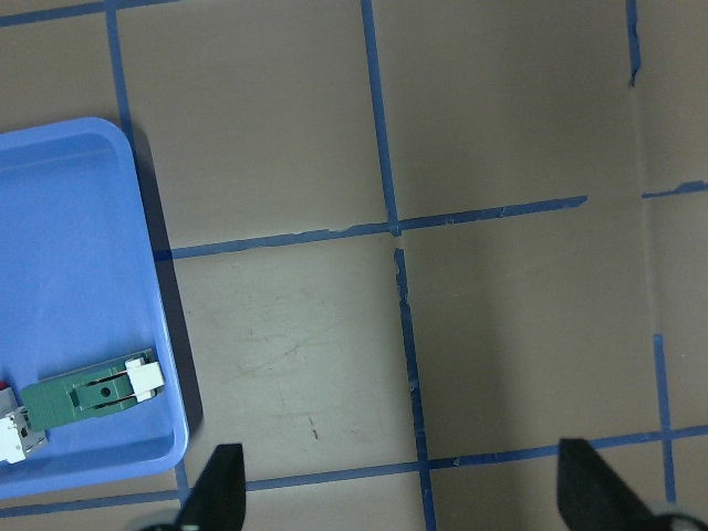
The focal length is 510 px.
Prompt: the depth at pixel 137,404 in cm?
Response: 50.3 cm.

Prompt: the depth at pixel 379,491 in cm?
Response: 51.2 cm.

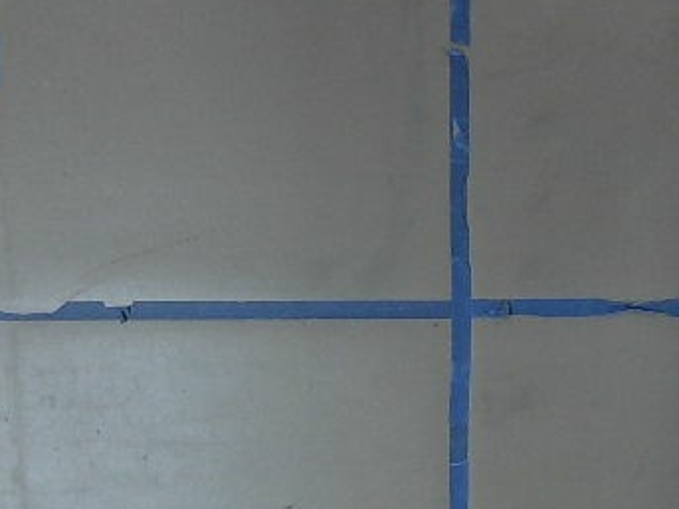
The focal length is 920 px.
Prompt: the depth at pixel 581,331 in cm?
Response: 48.1 cm.

Prompt: the depth at pixel 258,141 in cm?
Response: 49.0 cm.

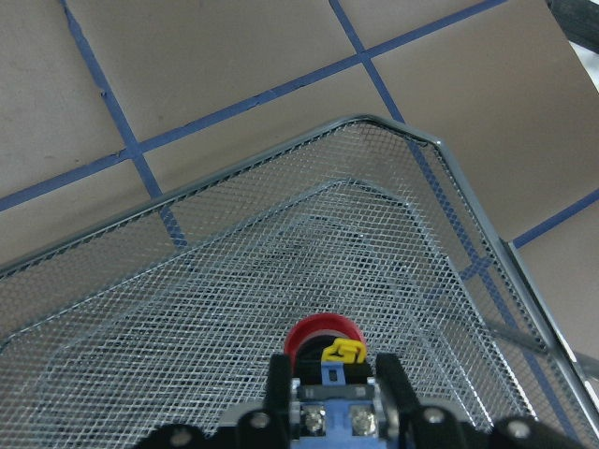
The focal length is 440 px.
Prompt: the depth at pixel 192,79 in cm?
Response: 39.9 cm.

Prompt: the depth at pixel 122,90 in cm?
Response: 38.5 cm.

